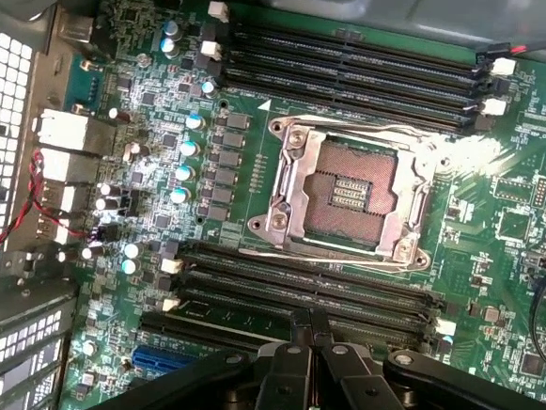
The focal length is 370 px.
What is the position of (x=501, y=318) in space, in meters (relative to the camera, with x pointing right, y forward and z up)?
(0.127, 0.199, -0.063)

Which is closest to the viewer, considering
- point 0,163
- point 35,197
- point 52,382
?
point 0,163

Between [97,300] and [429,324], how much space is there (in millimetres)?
189

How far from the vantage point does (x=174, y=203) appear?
212mm

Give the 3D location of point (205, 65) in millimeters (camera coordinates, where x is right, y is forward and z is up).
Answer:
(-37, 203, 76)

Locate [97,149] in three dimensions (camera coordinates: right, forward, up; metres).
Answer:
(-0.094, 0.200, 0.029)

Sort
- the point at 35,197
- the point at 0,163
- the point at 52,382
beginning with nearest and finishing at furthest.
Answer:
the point at 0,163 → the point at 35,197 → the point at 52,382

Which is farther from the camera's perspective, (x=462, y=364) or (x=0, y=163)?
(x=462, y=364)

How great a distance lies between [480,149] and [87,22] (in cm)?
21.5

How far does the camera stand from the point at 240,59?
20.3cm

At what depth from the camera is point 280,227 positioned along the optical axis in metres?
0.201

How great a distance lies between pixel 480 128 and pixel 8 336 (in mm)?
243

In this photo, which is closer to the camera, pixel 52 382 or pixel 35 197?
pixel 35 197

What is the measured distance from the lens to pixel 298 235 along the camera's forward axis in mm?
198

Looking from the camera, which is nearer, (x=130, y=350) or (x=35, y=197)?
(x=35, y=197)

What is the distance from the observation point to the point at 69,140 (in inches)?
7.31

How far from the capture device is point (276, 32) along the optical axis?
0.665 feet

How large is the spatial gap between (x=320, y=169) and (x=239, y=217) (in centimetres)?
5.3

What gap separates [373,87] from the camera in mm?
198

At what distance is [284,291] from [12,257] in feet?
0.463

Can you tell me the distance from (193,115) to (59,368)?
168 mm

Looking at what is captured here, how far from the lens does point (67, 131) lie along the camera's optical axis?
0.609 ft

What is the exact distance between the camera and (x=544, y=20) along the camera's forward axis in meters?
0.162
